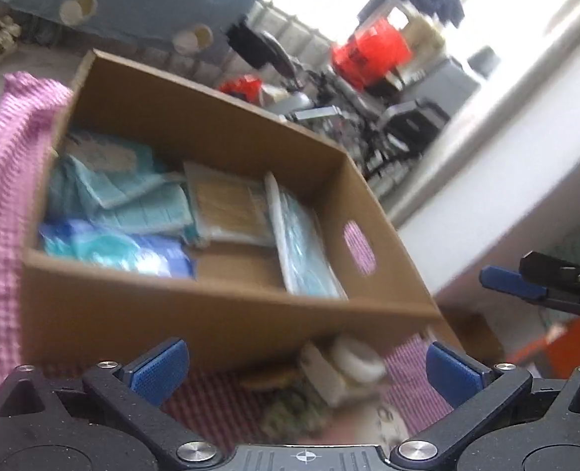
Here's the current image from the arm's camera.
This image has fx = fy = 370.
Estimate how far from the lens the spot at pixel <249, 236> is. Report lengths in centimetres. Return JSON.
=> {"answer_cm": 41.5}
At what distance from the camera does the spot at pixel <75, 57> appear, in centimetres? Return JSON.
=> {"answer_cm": 132.3}
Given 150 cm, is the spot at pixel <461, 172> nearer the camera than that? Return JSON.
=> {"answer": true}
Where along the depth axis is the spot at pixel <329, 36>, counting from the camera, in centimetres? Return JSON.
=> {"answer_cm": 174.1}
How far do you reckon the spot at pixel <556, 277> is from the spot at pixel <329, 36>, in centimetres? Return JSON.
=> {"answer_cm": 184.4}
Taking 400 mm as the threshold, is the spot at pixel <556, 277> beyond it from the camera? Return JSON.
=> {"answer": false}
